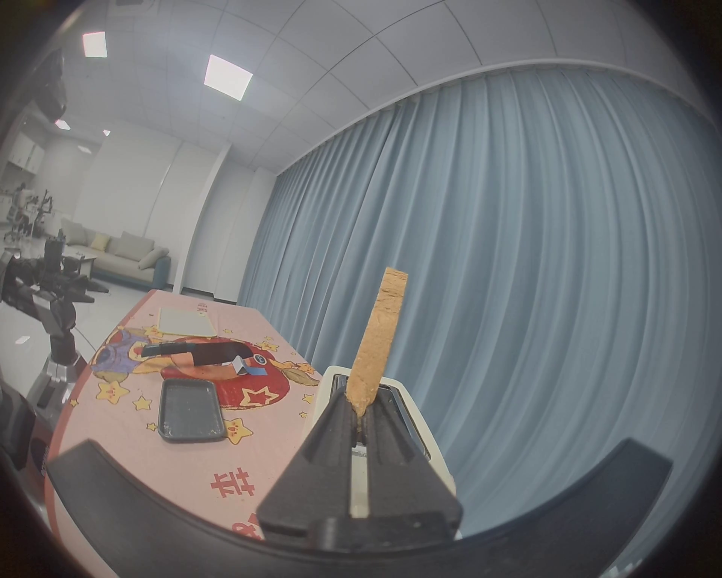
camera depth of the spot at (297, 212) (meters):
2.3
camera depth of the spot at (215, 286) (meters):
3.3
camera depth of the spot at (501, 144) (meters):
0.8
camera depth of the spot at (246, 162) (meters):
3.2
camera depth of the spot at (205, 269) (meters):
3.1
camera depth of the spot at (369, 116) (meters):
1.7
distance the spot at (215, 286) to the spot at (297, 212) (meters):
2.5
